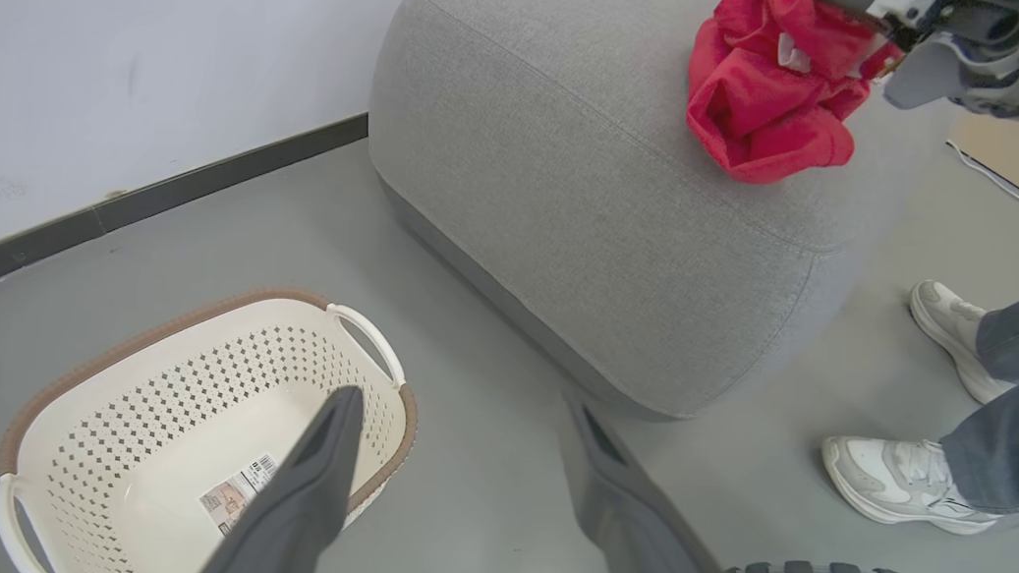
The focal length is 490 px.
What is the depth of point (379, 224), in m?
0.777
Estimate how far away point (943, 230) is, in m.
1.069
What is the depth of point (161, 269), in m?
0.659
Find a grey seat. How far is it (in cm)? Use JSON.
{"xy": [671, 273], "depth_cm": 41.8}
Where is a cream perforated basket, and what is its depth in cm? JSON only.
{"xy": [199, 398], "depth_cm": 50.7}
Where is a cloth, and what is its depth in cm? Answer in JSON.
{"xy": [767, 111], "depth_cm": 34.3}
